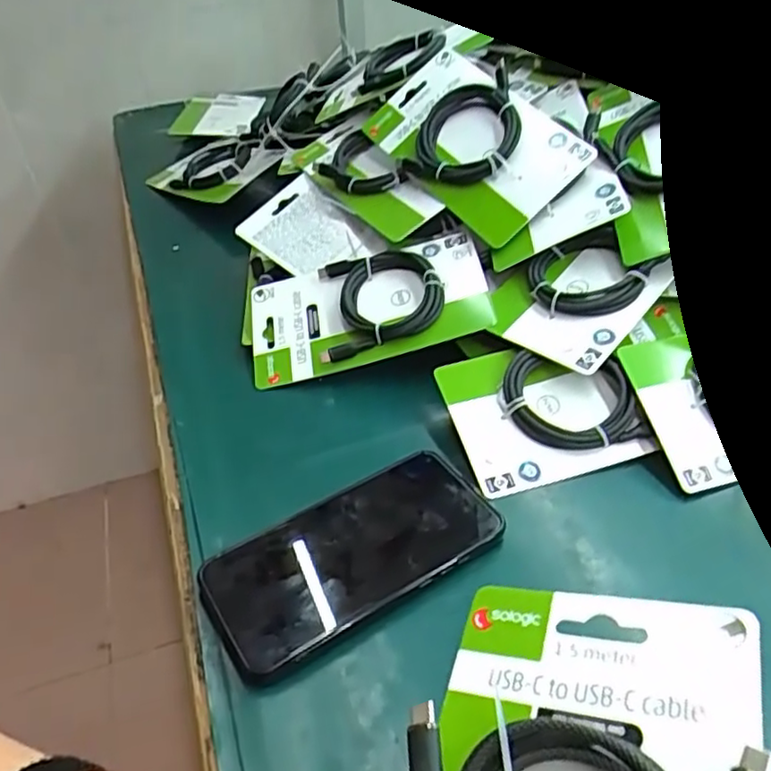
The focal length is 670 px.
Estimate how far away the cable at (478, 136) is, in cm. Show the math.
Edges: (410, 79), (547, 204)
True size parallel to the image plane ≈ 14.8 cm
Size in pixels = sqrt((547 - 410)^2 + (204 - 79)^2) = 185 px
Distance from the camera = focal length * true size / size in pixels = 670 * 14.8 / 185 = 53.6 cm
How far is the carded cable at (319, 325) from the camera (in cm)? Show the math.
Edges: (251, 342), (485, 279)
True size parallel to the image plane ≈ 18.2 cm
Size in pixels = sqrt((485 - 251)^2 + (342 - 279)^2) = 242 px
Distance from the camera = focal length * true size / size in pixels = 670 * 18.2 / 242 = 50.4 cm
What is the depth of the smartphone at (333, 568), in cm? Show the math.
Edges: (218, 633), (473, 488)
True size parallel to the image plane ≈ 16.0 cm
Size in pixels = sqrt((473 - 218)^2 + (633 - 488)^2) = 293 px
Distance from the camera = focal length * true size / size in pixels = 670 * 16.0 / 293 = 36.6 cm
